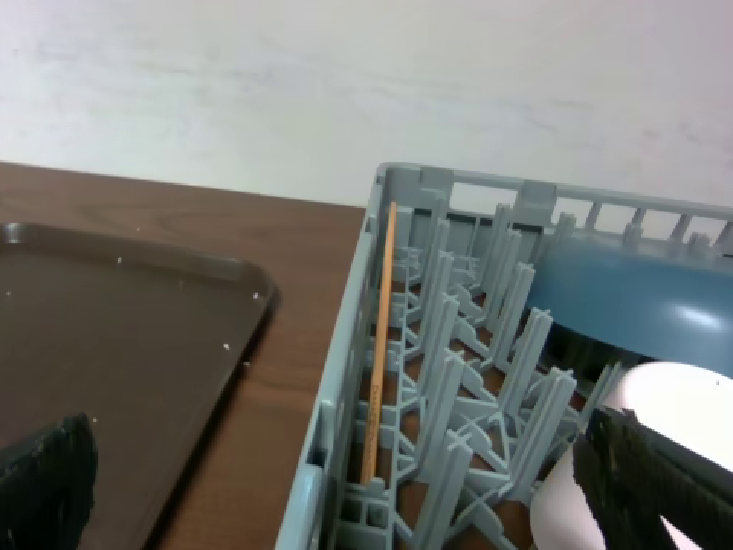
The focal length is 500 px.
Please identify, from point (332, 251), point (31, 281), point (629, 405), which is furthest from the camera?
point (332, 251)

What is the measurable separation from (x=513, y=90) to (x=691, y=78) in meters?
0.178

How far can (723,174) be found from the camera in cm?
58.1

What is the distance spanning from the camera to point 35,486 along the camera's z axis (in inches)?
2.88

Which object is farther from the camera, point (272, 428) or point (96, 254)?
point (96, 254)

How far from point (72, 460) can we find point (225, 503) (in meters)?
0.198

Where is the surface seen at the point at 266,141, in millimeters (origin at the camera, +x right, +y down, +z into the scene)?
(-121, -160, 586)

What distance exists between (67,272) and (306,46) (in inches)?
13.31

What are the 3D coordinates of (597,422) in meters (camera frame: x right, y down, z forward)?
(0.042, 0.027, 0.094)

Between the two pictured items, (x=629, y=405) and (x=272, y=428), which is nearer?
(x=629, y=405)

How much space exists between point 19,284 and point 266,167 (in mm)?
303

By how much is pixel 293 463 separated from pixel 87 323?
0.660 feet

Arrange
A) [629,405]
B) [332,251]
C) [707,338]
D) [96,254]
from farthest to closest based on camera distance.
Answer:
[332,251]
[96,254]
[707,338]
[629,405]

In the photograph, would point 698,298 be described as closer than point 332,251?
Yes

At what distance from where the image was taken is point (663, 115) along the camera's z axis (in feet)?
1.820

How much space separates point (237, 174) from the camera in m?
0.608

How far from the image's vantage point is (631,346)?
0.891 ft

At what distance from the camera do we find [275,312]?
1.354 feet

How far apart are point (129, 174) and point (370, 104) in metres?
0.320

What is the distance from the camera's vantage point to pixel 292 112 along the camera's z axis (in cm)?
56.9

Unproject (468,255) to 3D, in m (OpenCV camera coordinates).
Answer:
(0.100, -0.019, 0.503)

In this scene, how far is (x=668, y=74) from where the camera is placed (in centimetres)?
53.6

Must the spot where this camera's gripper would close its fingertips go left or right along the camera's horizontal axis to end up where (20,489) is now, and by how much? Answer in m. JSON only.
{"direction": "left", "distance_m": 0.044}

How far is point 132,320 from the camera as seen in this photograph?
37.5 centimetres

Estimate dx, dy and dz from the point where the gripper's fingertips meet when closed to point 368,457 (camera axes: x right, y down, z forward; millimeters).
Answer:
(8, 68, 186)

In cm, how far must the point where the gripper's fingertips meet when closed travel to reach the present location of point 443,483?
12.8

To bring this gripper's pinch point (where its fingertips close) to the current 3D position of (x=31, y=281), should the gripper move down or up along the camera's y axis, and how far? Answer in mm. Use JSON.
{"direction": "up", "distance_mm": 29}
